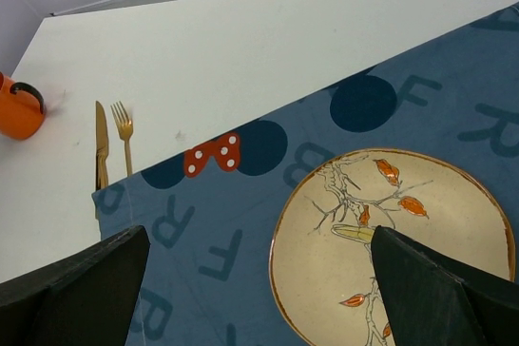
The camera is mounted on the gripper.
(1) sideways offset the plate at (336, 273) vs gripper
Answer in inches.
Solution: Looks like 2.8 inches right.
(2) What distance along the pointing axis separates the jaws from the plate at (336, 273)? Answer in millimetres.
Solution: Something like 79 millimetres.
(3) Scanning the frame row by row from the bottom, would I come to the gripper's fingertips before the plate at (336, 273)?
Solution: No.
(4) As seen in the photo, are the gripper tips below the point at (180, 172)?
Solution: Yes.
